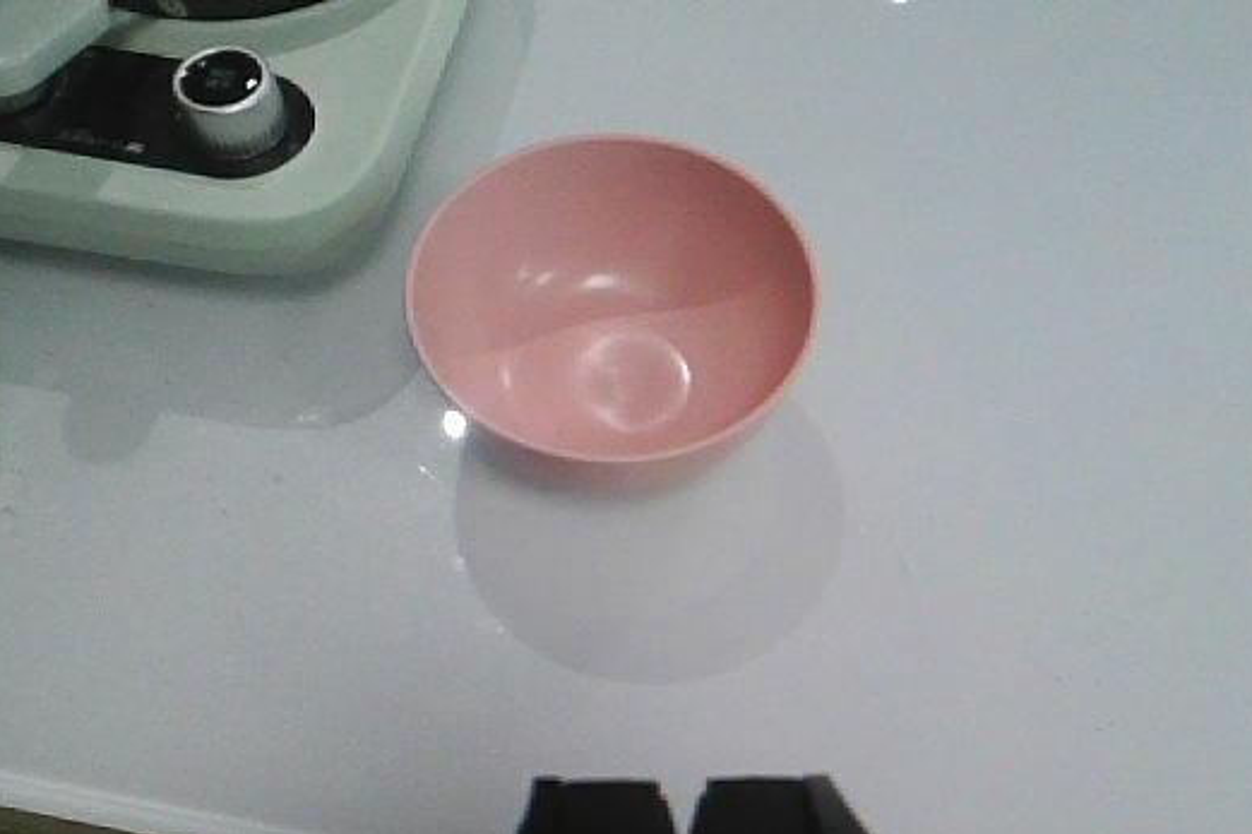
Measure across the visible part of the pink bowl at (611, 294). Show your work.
True span: about 13.4 cm
Opposite edges: (407, 300), (815, 300)
Apparent span = 815 - 407 = 408 px
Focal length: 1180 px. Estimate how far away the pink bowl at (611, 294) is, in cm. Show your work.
Depth = focal length * true span / apparent span = 1180 * 13.4 / 408 = 38.8 cm
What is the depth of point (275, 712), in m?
0.38
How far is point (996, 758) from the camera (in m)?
0.38
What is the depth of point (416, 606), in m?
0.40
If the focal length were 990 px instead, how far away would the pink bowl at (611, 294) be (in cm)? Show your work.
Depth = focal length * true span / apparent span = 990 * 13.4 / 408 = 32.5 cm
